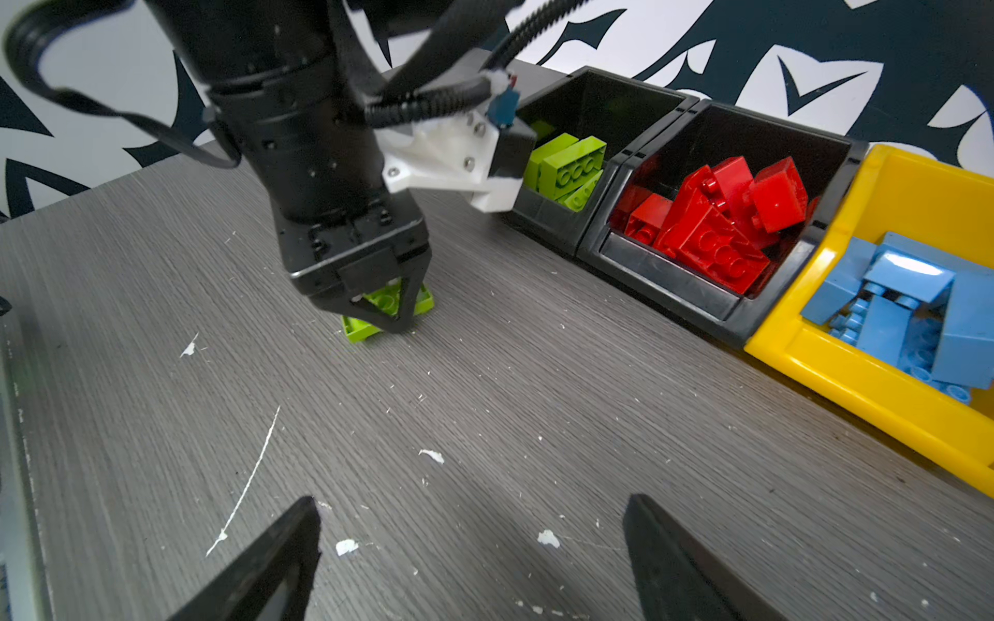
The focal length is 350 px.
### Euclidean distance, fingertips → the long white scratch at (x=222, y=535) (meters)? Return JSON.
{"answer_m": 0.178}

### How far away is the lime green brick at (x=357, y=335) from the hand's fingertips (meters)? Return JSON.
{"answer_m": 0.180}

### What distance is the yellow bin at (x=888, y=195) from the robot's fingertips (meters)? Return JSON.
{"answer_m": 0.368}

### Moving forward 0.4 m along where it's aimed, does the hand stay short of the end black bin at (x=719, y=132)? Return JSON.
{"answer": false}

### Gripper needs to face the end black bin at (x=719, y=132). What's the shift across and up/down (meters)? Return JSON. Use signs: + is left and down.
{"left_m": -0.219, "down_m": -0.082}

